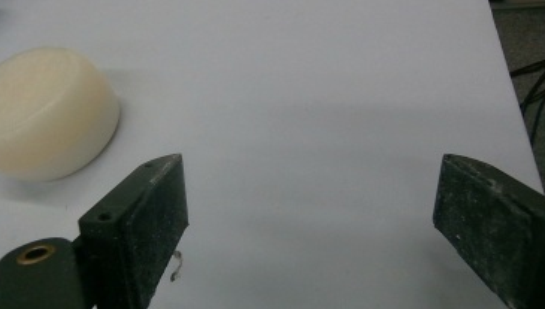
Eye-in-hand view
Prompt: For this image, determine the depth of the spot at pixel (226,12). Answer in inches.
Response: 8.3 in from the camera.

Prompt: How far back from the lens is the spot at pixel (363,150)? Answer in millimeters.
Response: Roughly 133 mm from the viewpoint.

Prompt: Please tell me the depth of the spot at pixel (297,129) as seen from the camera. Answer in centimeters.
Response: Somewhere near 14.6 cm.

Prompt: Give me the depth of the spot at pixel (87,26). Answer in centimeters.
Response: It's about 24.1 cm away.

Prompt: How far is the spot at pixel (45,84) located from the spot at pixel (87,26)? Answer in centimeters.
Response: About 11.8 cm, straight-line.

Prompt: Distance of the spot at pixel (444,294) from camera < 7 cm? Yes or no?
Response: No

